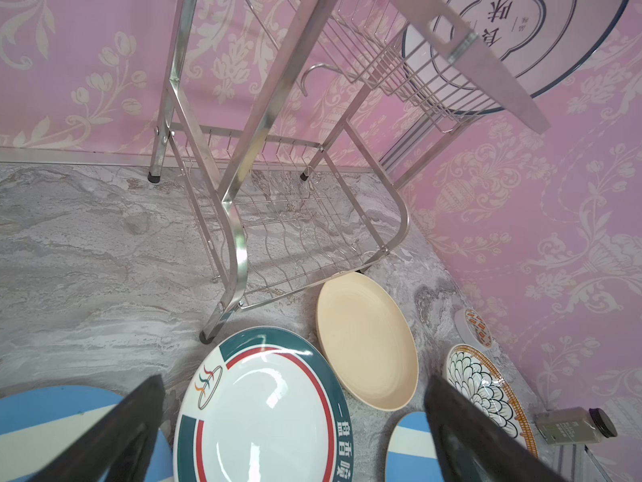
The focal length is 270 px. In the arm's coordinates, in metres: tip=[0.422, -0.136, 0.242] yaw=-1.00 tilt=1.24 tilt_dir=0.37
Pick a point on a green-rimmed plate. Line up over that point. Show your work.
Green-rimmed plate: pixel (266, 417)
Going straight down, the gripper lands at: (165, 452)
Error right in the picture ~ 0.100 m
Error up in the picture ~ 0.033 m
Picture right, in the arm's axes = (cos(yaw), sin(yaw)) = (cos(-1.00), sin(-1.00)) = (0.540, -0.841)
Picture up, in the arm's axes = (-sin(yaw), cos(yaw)) = (0.841, 0.540)
Move = error right * picture right + error up * picture up = 0.100 * (0.540, -0.841) + 0.033 * (0.841, 0.540) = (0.082, -0.066) m
Target = tip + move = (0.422, -0.136) + (0.082, -0.066) = (0.504, -0.202) m
Length of the move = sqrt(0.082**2 + (-0.066)**2) = 0.105 m
Lined up already (within 0.02 m)? 0.105 >= 0.02, so no
